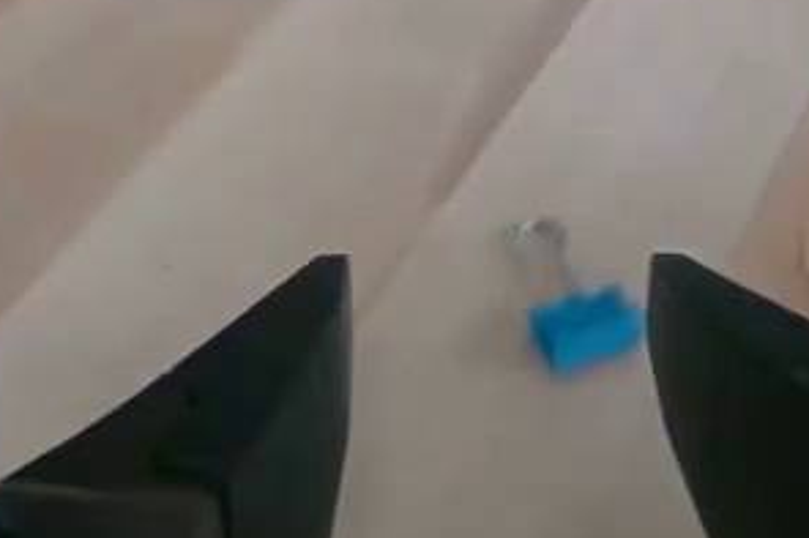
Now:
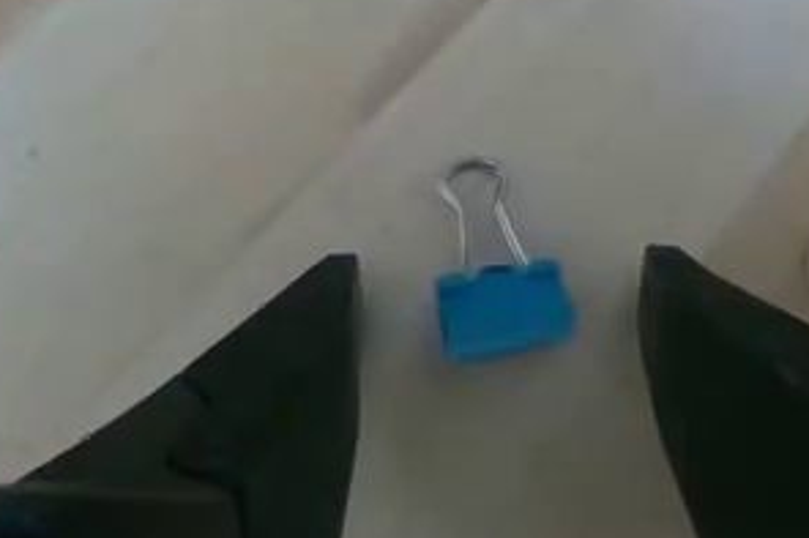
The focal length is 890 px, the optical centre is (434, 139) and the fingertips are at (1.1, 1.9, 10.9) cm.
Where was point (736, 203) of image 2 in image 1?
[741, 224]
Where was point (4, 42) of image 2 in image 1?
[125, 179]
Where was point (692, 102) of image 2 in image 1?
[689, 157]
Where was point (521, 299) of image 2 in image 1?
[595, 318]
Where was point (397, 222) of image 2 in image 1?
[485, 273]
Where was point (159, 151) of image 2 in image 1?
[278, 247]
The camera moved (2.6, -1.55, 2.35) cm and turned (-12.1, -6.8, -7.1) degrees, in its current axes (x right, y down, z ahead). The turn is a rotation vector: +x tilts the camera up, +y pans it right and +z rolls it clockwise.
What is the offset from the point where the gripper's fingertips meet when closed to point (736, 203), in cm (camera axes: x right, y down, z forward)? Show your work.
Same point in image 1: (741, 224)
Lens distortion: small
Without the rotation = (741, 224) rotated by (12.1, 6.8, 7.1) degrees = (862, 81)
Shift in x = 862 - 736 = 126 px
Pixels from centre = 862 - 434 = 428 px
Depth = (focal length · move right - pixels from centre · move ahead) / shift = (890 · 2.6 - 428 · 2.35) / 126 = (2314 - 1005.8) / 126 = 1308.2 / 126 = 10.4 cm
Right of the camera = (x - centre x) · depth / focal length = (736 - 434) · 10.4 / 890 = 3.5 cm
Down from the camera = (y - centre y) · depth / focal length = (203 - 139) · 10.4 / 890 = 0.7 cm
Offset = (right, down, depth) - fingertips = (3.5, 0.7, 10.4) - (1.1, 1.9, 10.9) = (2.4, -1.2, -0.5) cm
Between the fingers? maybe
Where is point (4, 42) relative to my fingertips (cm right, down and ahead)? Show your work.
Same point in image 1: (125, 179)
Lens distortion: small
Without the rotation = (125, 179) rotated by (12.1, 6.8, 7.1) degrees = (244, -40)
Shift in x = 244 - 4 = 240 px
Pixels from centre = 244 - 434 = -190 px
Depth = (focal length · move right - pixels from centre · move ahead) / shift = (890 · 2.6 - (-190) · 2.35) / 240 = (2314 - (-446.5)) / 240 = 2760.5 / 240 = 11.5 cm
Right of the camera = (x - centre x) · depth / focal length = (4 - 434) · 11.5 / 890 = -5.6 cm
Down from the camera = (y - centre y) · depth / focal length = (42 - 139) · 11.5 / 890 = -1.3 cm
Offset = (right, down, depth) - fingertips = (-5.6, -1.3, 11.5) - (1.1, 1.9, 10.9) = (-6.7, -3.2, 0.6) cm
Between the fingers? no
